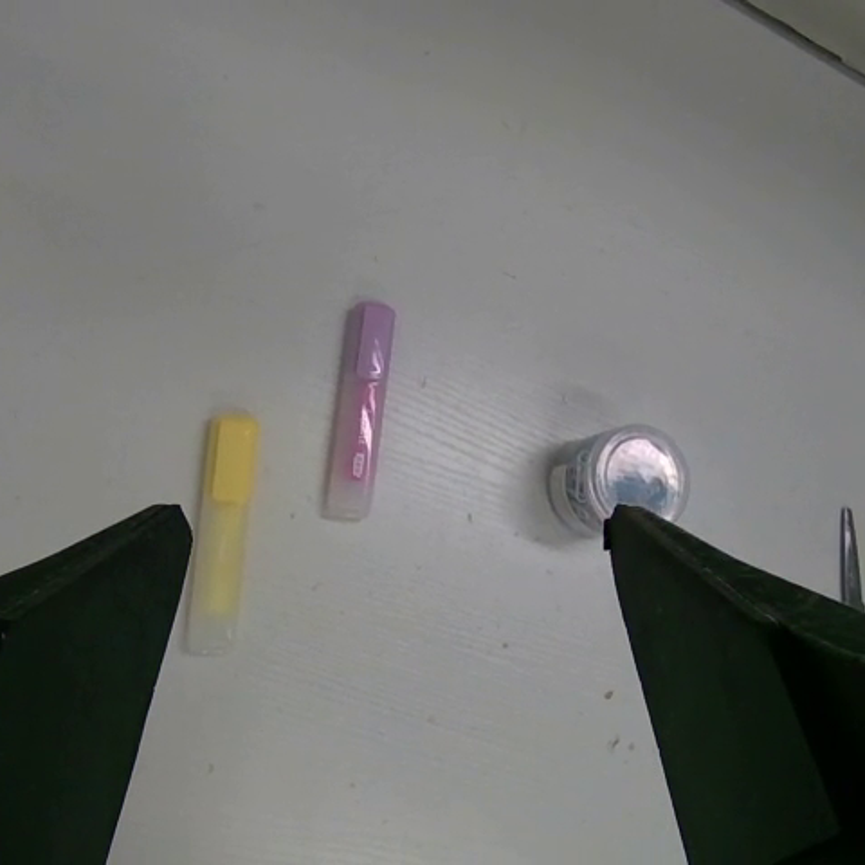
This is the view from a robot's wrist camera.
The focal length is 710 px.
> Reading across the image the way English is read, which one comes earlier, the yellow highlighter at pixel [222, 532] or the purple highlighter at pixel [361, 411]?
the yellow highlighter
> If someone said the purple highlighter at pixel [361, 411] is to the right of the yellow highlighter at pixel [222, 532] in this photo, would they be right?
yes
